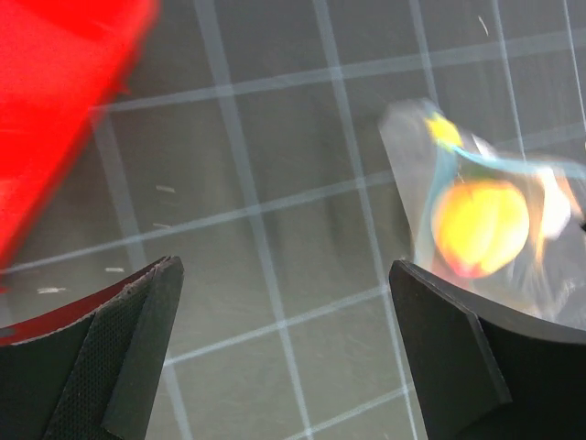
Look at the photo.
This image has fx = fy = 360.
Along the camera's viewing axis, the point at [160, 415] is 0.30m out.
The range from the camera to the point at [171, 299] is 0.14m.
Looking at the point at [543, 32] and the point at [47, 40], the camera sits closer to the point at [47, 40].
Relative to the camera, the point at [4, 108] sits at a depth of 0.27m.
